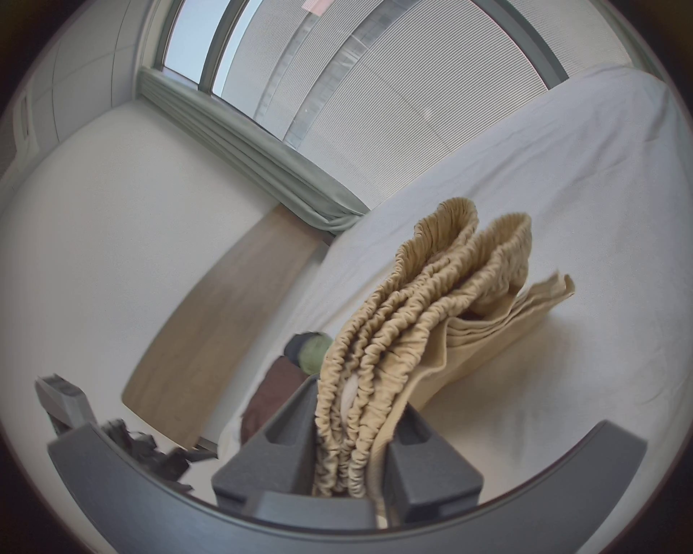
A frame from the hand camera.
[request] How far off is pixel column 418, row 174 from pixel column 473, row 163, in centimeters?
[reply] 51.0 cm
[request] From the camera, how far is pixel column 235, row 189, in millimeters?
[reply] 1074 mm
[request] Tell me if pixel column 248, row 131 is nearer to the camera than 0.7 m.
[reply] No
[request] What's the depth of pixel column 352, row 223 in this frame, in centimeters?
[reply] 116.1 cm
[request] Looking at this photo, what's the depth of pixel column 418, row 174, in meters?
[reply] 0.920 m
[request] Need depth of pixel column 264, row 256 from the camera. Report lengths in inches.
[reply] 39.8 in
